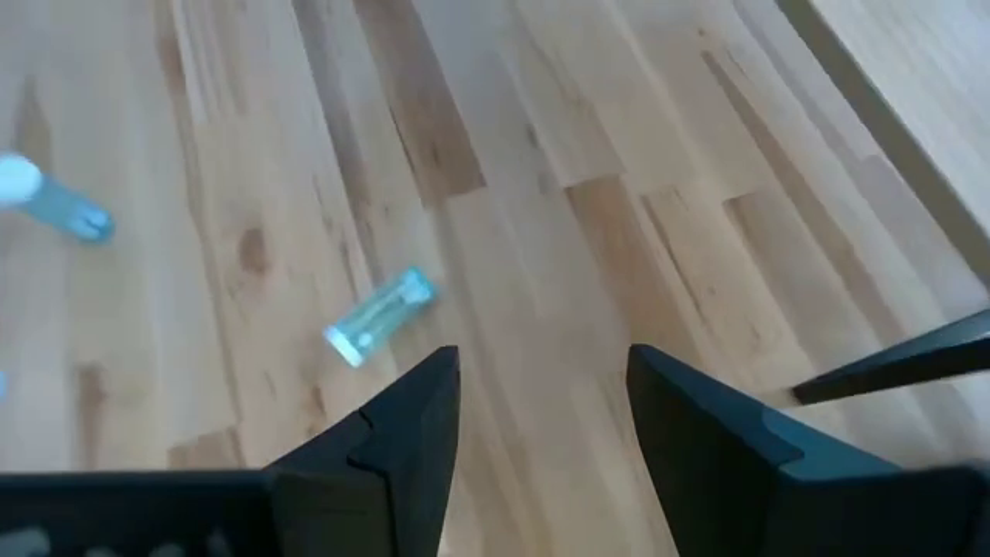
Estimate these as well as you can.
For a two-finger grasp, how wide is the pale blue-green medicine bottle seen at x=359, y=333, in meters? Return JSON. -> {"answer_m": 0.022}
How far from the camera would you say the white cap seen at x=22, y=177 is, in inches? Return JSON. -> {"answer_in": 10.3}
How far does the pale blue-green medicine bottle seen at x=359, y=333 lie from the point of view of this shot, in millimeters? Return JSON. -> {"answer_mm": 270}
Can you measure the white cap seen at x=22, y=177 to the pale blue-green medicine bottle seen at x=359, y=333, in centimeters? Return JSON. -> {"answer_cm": 19.6}
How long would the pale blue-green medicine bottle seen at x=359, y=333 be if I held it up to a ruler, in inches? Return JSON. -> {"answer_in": 2.5}
